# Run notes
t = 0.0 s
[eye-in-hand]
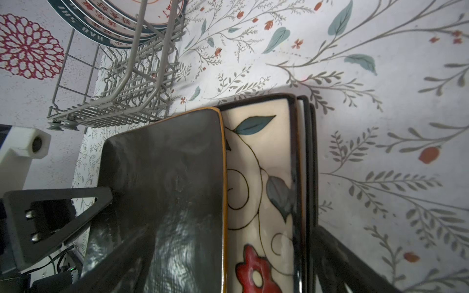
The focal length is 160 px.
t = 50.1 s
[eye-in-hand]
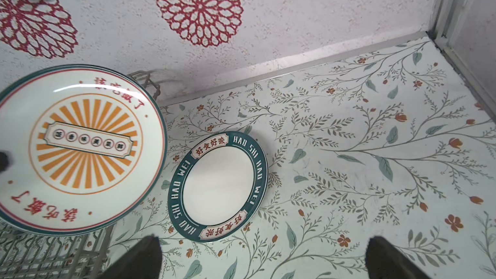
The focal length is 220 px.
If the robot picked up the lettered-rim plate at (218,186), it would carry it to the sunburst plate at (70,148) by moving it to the left in the frame.
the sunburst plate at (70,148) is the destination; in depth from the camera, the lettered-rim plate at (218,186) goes closer
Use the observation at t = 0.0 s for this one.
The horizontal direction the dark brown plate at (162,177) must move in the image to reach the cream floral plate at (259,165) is right.
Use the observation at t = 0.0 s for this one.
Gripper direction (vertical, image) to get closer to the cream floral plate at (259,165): up.
